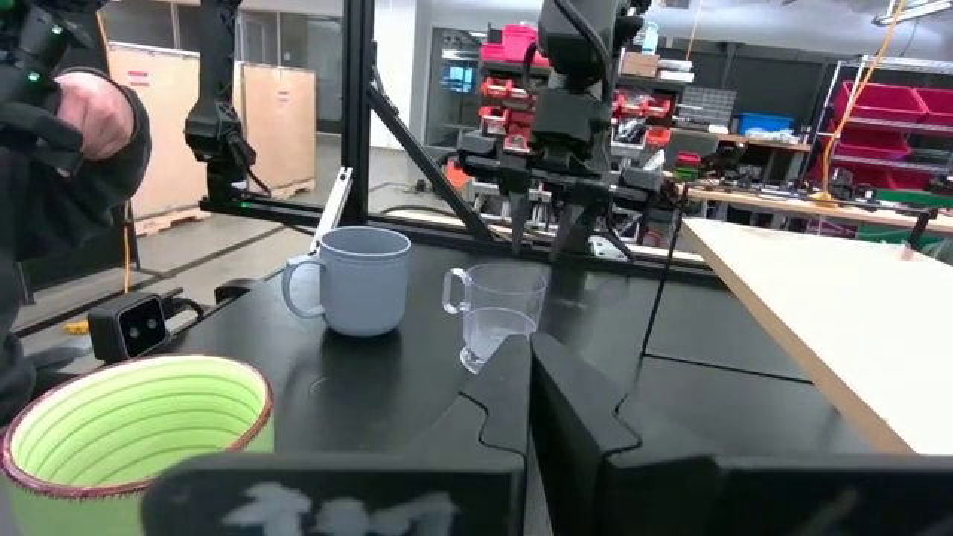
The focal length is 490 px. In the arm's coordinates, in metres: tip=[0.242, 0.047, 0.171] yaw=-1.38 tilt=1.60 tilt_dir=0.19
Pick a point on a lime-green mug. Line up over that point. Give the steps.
Lime-green mug: pixel (142, 425)
Going straight down, the gripper lands: below the image
Offset right in the image: about -0.155 m
Offset up in the image: about 0.086 m
Image right, in the arm's axes = (cos(yaw), sin(yaw)) = (cos(-1.38), sin(-1.38)) = (0.190, -0.982)
Image up, in the arm's axes = (-sin(yaw), cos(yaw)) = (0.982, 0.190)
Move = offset right * image right + offset up * image up = -0.155 * (0.190, -0.982) + 0.086 * (0.982, 0.190) = (0.055, 0.169) m
Goal = tip + move = (0.242, 0.047) + (0.055, 0.169) = (0.297, 0.216) m
Length of the move = sqrt(0.055^2 + 0.169^2) = 0.178 m
Lined up before the move (within 0.02 m)? 0.178 >= 0.02, so no
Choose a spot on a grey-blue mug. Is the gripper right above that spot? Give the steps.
Grey-blue mug: pixel (358, 279)
Going straight down, the gripper lands: below the image
Offset right in the image: about -0.111 m
Offset up in the image: about 0.316 m
Image right, in the arm's axes = (cos(yaw), sin(yaw)) = (cos(-1.38), sin(-1.38)) = (0.190, -0.982)
Image up, in the arm's axes = (-sin(yaw), cos(yaw)) = (0.982, 0.190)
Move = offset right * image right + offset up * image up = -0.111 * (0.190, -0.982) + 0.316 * (0.982, 0.190) = (0.289, 0.169) m
Goal = tip + move = (0.242, 0.047) + (0.289, 0.169) = (0.531, 0.216) m
Length of the move = sqrt(0.289^2 + 0.169^2) = 0.335 m
Lined up (within 0.02 m)? 0.335 >= 0.02, so no
